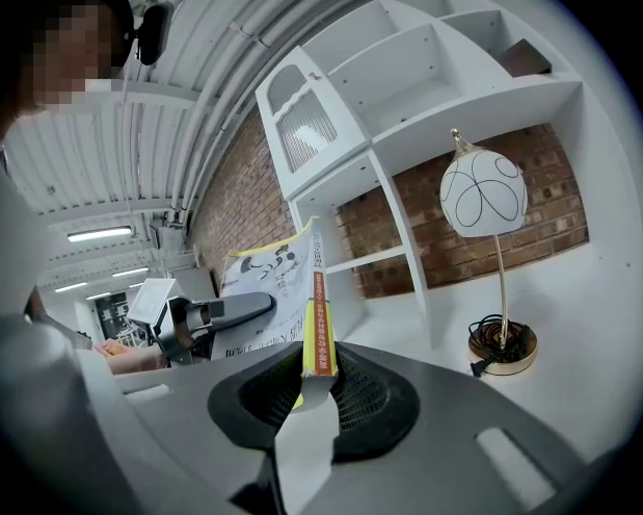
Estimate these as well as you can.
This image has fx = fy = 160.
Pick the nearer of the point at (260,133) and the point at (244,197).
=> point at (260,133)
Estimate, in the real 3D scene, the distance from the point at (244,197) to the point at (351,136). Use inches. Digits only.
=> 46
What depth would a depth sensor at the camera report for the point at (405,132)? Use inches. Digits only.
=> 11
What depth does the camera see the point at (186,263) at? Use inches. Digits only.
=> 97
